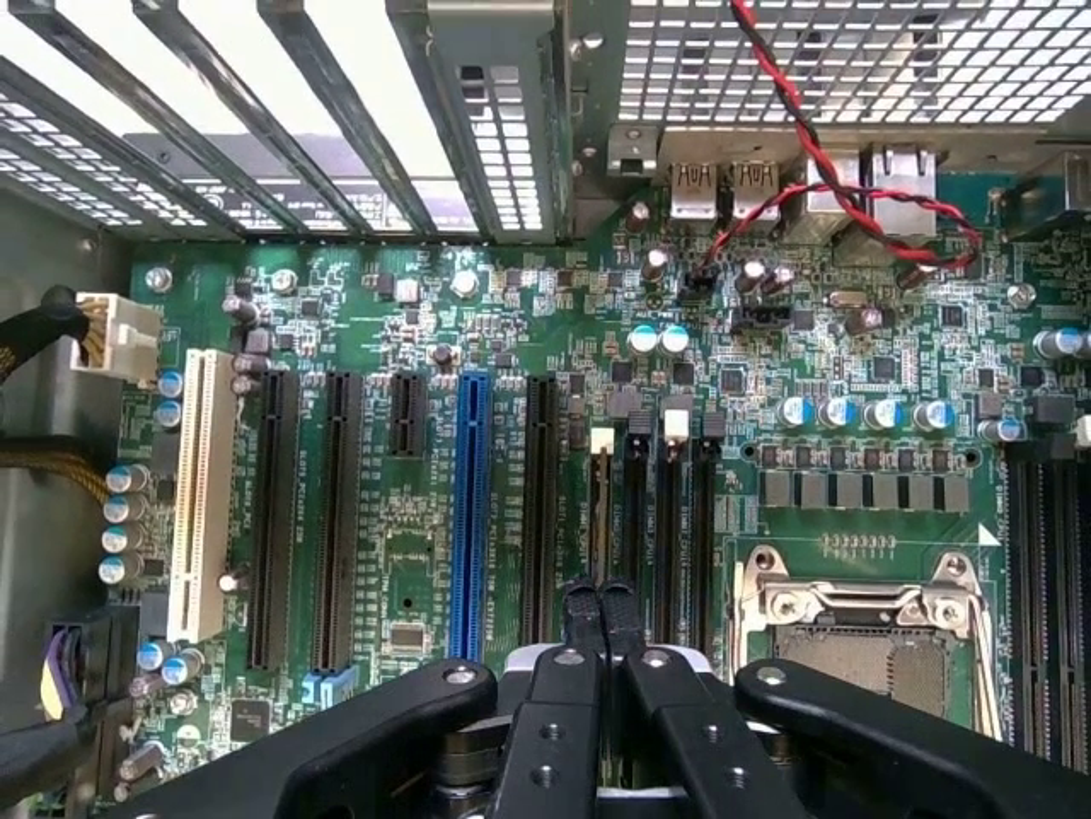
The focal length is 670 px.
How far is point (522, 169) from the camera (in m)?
0.157
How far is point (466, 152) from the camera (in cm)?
14.9
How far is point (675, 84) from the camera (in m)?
0.156
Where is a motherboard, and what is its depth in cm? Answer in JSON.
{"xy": [392, 439], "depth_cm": 19.9}
